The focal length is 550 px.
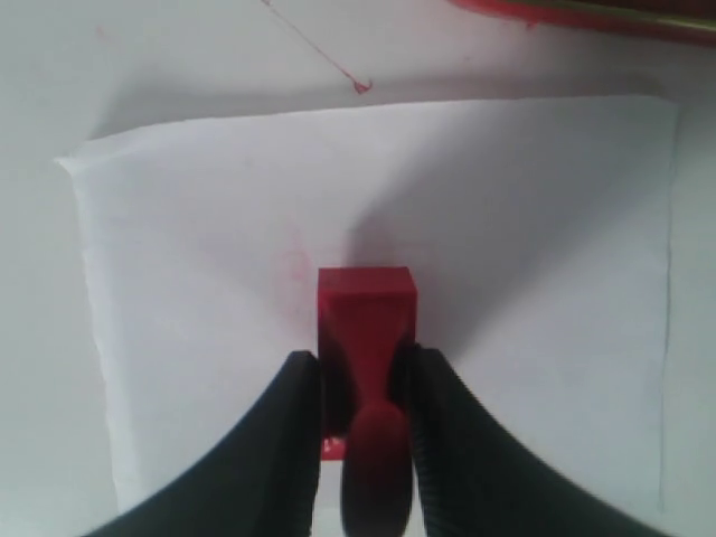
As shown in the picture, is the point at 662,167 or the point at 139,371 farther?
the point at 139,371

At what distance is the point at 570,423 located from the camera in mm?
147

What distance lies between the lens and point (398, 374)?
0.369ft

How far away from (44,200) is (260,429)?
0.100m

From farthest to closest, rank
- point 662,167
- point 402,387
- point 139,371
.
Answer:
point 139,371
point 662,167
point 402,387

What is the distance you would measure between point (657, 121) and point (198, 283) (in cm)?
12.3

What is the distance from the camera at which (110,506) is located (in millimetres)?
167

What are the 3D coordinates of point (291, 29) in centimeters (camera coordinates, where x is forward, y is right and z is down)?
(13.1, -1.5, -5.1)

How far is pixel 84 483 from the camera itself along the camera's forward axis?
0.549 ft

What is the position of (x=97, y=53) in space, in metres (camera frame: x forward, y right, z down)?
(0.134, -0.062, -0.046)

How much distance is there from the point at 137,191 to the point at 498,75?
9.5 centimetres

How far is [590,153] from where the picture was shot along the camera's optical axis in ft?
0.439

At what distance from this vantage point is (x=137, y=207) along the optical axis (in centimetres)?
14.5

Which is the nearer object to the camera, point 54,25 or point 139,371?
point 54,25

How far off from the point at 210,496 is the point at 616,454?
122 millimetres

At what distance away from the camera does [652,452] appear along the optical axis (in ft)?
0.481

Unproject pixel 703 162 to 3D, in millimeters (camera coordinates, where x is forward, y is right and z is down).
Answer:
(133, 83, -19)

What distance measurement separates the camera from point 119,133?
13.9 centimetres

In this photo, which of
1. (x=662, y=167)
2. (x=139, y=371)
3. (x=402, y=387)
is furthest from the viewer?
(x=139, y=371)

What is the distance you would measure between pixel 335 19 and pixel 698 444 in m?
0.142

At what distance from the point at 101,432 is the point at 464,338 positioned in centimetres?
11.0

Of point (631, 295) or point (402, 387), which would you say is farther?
point (631, 295)

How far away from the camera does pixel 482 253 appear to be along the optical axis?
0.459 feet
